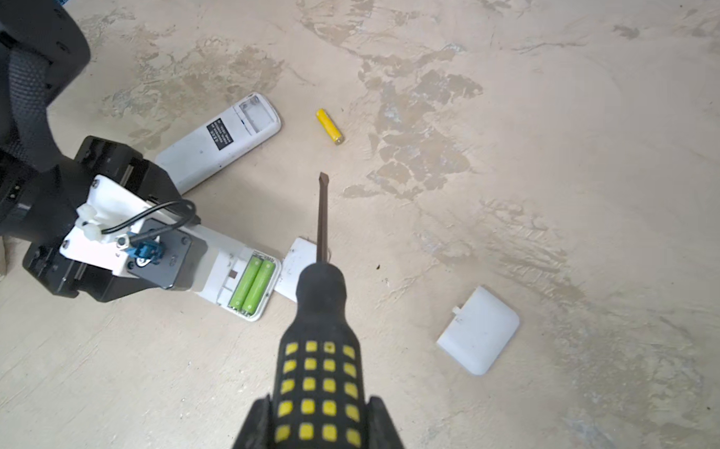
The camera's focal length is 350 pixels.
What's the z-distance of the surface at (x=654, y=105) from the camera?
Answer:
About 14 in
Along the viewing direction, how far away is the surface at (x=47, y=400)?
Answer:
About 11 in
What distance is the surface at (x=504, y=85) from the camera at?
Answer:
About 15 in
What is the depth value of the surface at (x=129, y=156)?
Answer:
About 9 in
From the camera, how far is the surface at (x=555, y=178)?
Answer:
About 13 in
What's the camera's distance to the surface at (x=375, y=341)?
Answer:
About 11 in
